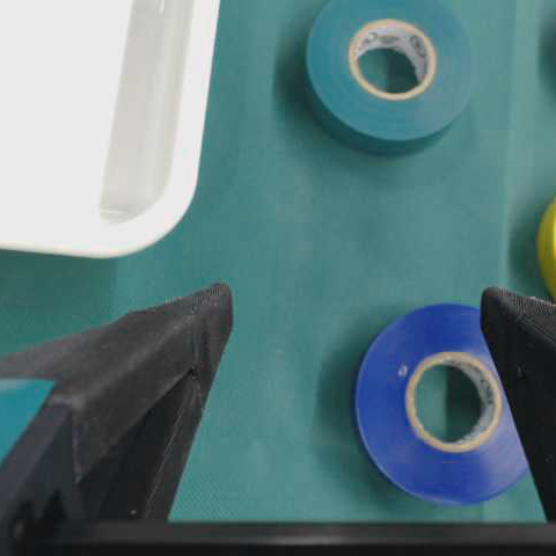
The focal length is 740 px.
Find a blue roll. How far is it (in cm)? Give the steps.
Location: (469, 469)
Edge pixels: (402, 317), (461, 504)
Size in pixels = √((461 - 402)² + (504 - 317)²) = 196 px
Physical size ≈ 7.1 cm
Distance from the camera = focal length · physical size / size in pixels = 740 · 7.1 / 196 = 26.8 cm
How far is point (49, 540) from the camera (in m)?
0.085
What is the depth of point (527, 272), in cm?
31.1
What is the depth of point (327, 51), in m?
0.305
